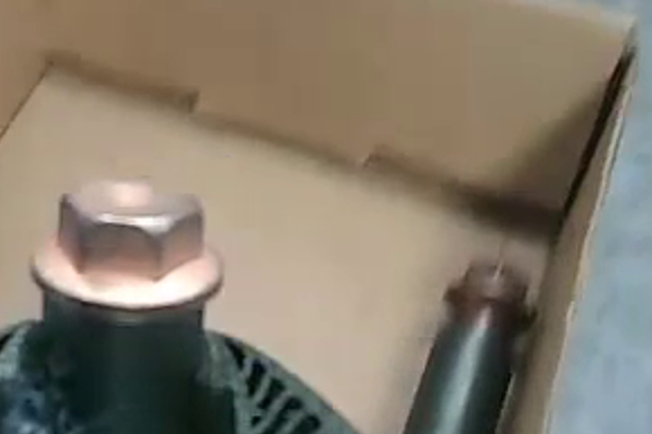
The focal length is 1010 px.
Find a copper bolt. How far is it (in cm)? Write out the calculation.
Position in the image: (131, 248)
Edges: (128, 181), (128, 309)
Size in the image = 309 - 181 = 128 px
Real size: about 1.3 cm
Distance from the camera = focal length * real size / size in the image = 1010 * 1.3 / 128 = 10.3 cm
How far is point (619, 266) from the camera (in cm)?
24.9
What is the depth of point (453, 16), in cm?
23.8
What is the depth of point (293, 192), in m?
0.268
